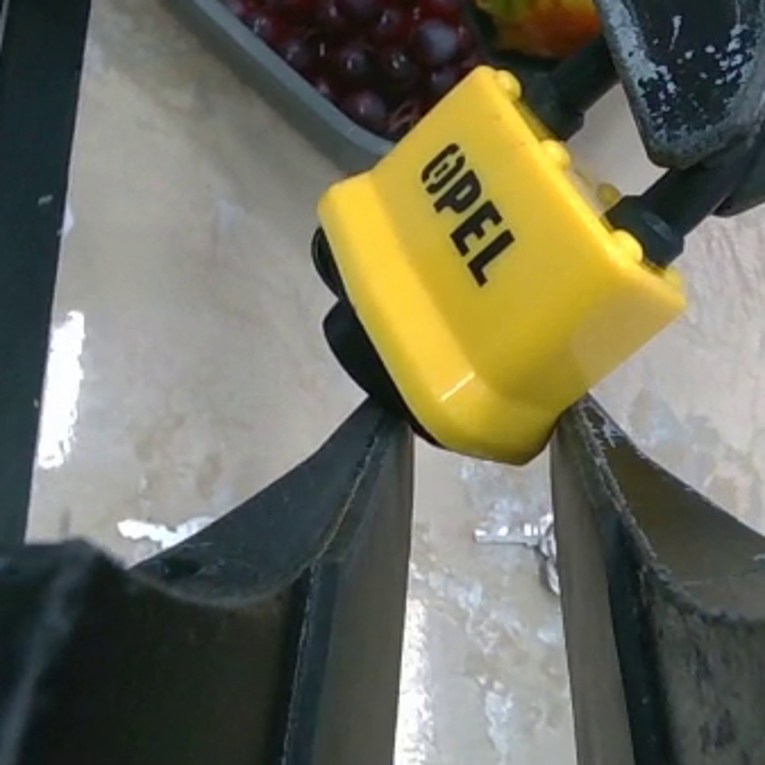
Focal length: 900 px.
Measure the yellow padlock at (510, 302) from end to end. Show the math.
Real span ≈ 4.4 cm
Edges: (389, 157), (584, 391)
Apparent span = √((584 - 389)² + (391 - 157)²) = 305 px
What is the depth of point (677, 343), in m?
0.442
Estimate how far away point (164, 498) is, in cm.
35.5
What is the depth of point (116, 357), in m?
0.372
